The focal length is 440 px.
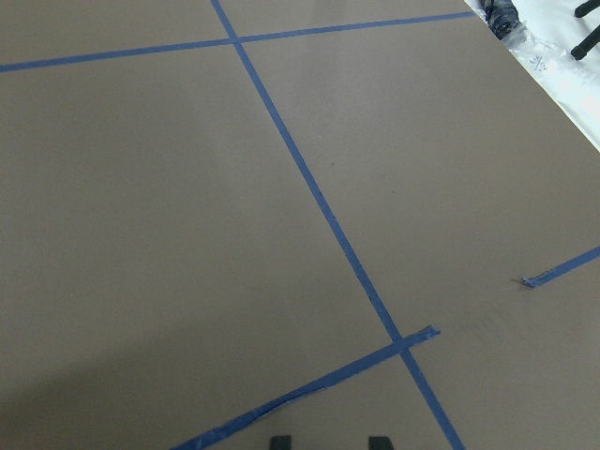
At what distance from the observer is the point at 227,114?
477mm

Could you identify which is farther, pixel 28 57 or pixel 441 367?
pixel 28 57

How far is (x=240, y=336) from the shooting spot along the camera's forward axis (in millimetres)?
358

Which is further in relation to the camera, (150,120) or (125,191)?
(150,120)

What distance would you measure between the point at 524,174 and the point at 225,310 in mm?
390

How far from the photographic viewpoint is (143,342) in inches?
13.39

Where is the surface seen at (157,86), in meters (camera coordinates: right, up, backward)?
(-0.157, 0.154, -0.478)

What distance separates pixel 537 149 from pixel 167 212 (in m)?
0.46

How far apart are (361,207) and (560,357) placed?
0.768 ft

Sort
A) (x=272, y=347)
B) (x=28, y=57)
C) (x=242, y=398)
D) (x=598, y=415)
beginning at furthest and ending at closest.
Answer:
(x=28, y=57) → (x=598, y=415) → (x=272, y=347) → (x=242, y=398)

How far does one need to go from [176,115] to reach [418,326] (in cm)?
32.3

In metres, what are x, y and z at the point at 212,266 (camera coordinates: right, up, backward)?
(-0.078, -0.034, -0.384)

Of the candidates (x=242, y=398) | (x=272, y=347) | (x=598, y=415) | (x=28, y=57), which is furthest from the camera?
(x=28, y=57)

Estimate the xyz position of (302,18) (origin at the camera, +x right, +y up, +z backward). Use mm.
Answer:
(3, 283, -588)

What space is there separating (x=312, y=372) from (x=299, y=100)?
30.8 centimetres

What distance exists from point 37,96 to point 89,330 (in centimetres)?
25.7

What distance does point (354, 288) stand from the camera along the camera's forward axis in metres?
0.40

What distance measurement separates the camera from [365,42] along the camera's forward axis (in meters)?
0.59

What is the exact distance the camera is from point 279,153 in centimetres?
46.5

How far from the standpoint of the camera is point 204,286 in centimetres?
37.4

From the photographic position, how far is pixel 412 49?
0.60 metres

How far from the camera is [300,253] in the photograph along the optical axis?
0.41 m

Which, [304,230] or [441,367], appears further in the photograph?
[304,230]
